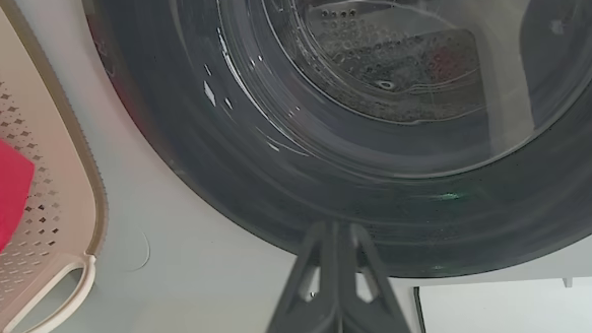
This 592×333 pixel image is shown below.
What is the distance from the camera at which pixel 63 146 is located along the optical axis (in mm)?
460

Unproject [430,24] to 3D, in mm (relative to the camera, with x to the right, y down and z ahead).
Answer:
(113, -119, 418)

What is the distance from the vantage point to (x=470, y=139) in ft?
1.425

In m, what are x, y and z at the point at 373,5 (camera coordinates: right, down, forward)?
(0.066, -0.136, 0.423)

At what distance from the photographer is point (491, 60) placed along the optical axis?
411mm

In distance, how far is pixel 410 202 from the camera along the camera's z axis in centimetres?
44.2

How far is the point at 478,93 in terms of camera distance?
42.6 cm

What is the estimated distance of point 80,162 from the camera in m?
0.462

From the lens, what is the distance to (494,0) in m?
0.392

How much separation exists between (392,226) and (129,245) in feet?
0.950

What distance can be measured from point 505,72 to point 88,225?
393mm

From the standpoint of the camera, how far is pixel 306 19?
43.6cm

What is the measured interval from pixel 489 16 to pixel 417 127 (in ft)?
0.367

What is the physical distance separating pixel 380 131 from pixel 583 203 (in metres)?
0.183

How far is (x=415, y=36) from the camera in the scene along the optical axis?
1.392ft

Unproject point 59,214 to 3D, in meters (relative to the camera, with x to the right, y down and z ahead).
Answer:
(-0.215, 0.045, 0.464)
